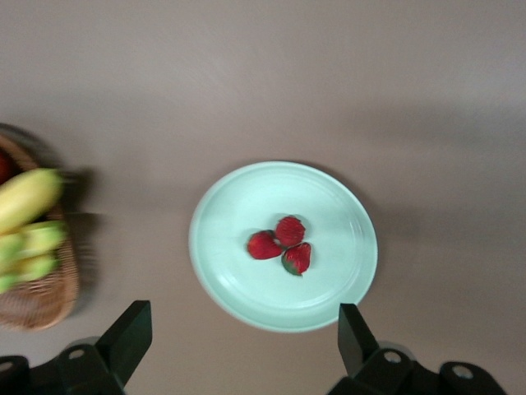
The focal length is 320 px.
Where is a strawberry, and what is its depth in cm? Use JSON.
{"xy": [294, 259], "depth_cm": 33.7}
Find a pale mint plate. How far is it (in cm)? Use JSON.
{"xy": [247, 202], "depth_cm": 34.9}
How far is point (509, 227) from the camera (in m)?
0.315
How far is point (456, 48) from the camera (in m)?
0.277
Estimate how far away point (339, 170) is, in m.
0.327
